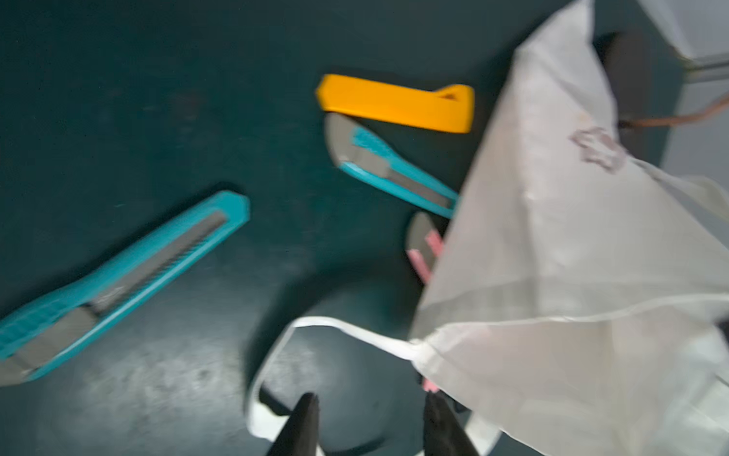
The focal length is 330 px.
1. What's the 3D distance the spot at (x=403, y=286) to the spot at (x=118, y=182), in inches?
9.0
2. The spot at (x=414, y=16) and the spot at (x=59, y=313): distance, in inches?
12.2
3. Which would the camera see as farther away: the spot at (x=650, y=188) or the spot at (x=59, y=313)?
spot at (x=650, y=188)
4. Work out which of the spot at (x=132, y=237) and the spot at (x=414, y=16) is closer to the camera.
spot at (x=132, y=237)
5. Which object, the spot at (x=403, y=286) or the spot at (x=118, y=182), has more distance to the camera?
spot at (x=403, y=286)
